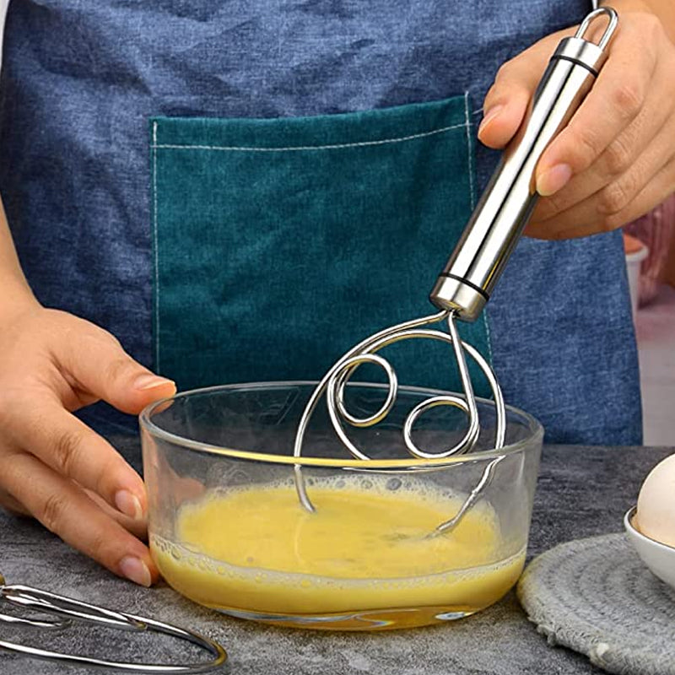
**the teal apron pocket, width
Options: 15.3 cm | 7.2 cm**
15.3 cm

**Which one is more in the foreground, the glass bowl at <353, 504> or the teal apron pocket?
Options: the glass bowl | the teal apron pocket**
the glass bowl

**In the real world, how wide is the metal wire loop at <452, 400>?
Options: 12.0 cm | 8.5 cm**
8.5 cm

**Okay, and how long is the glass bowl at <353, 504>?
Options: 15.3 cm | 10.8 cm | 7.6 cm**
15.3 cm

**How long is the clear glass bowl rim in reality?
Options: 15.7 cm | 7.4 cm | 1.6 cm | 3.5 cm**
15.7 cm

